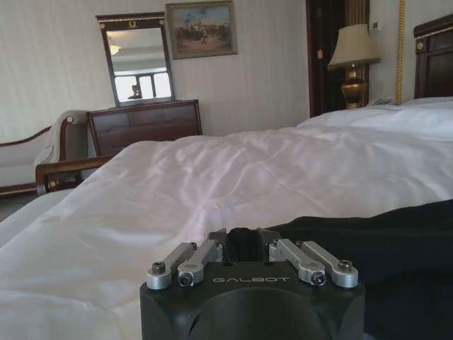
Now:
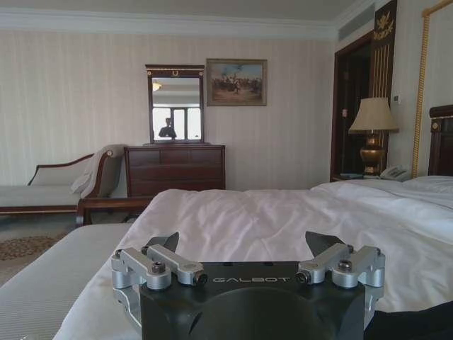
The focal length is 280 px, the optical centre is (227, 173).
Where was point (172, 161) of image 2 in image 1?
[143, 123]
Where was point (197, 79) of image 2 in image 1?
[159, 29]
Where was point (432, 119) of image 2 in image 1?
[416, 39]
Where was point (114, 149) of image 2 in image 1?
[75, 115]
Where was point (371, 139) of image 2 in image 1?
[352, 72]
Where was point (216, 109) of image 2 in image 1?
[183, 62]
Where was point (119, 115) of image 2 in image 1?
[76, 79]
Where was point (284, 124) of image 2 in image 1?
[259, 72]
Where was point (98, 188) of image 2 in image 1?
[63, 158]
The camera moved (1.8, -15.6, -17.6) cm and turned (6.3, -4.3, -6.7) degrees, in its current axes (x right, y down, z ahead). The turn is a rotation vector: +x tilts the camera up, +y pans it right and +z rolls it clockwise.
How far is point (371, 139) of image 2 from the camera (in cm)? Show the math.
In image 1: (352, 72)
Lens distortion: small
With the camera's turn undone = (352, 72) rotated by (-6.3, 4.3, 6.7) degrees = (383, 119)
Parallax in y = 119 - 139 = -20 px
Pixels from centre = 119 - 173 = -54 px
Depth = (focal length * move down - pixels from centre * move ahead) / parallax = (280 * (-15.6) - (-54) * (-17.6)) / (-20) = (-4368 - 950.4) / (-20) = -5318.4 / (-20) = 265.9 cm
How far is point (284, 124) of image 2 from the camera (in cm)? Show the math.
In image 1: (259, 72)
Lens distortion: small
With the camera's turn undone = (259, 72) rotated by (-6.3, 4.3, 6.7) degrees = (289, 110)
Parallax in y = 110 - 124 = -14 px
Pixels from centre = 110 - 173 = -63 px
Depth = (focal length * move down - pixels from centre * move ahead) / parallax = (280 * (-15.6) - (-63) * (-17.6)) / (-14) = (-4368 - 1108.8) / (-14) = -5476.8 / (-14) = 391.2 cm
